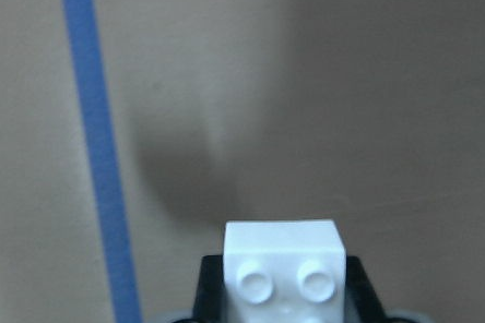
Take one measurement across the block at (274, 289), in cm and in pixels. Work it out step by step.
True span ≈ 3.0 cm
Endpoints: (227, 290), (343, 289)
Span in the image = √((343 - 227)² + (290 - 289)²) = 116 px
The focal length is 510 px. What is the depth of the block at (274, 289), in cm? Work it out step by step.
Depth = focal length × true span / span in the image = 510 × 3.0 / 116 = 13.2 cm
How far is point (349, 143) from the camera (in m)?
0.182
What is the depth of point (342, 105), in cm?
18.0
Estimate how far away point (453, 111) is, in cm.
18.0
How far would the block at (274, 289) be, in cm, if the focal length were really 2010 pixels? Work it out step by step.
Depth = focal length × true span / span in the image = 2010 × 3.0 / 116 = 52.0 cm
